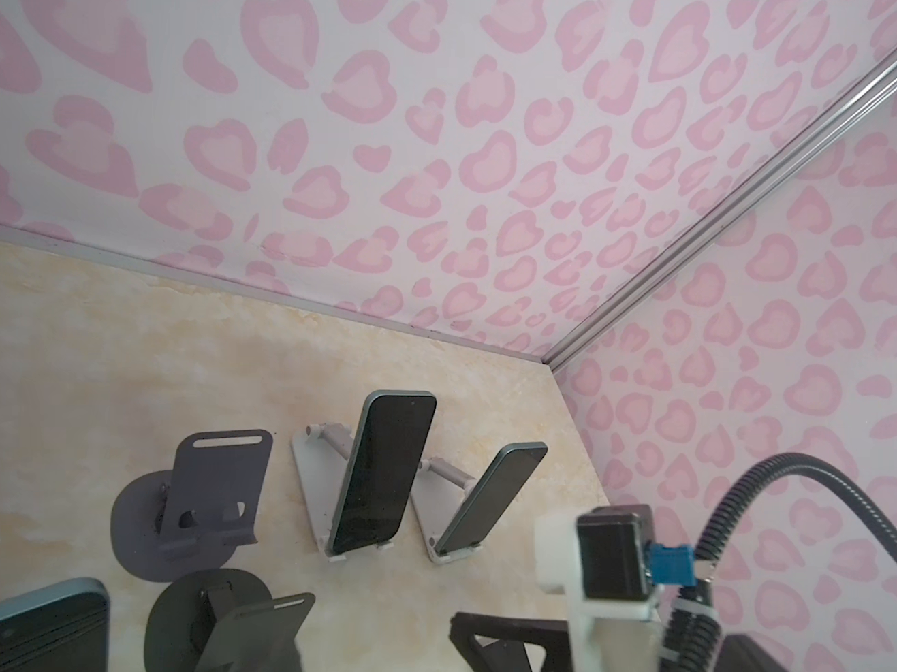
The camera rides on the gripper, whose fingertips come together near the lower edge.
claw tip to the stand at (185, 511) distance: 31 centimetres
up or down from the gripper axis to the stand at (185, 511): down
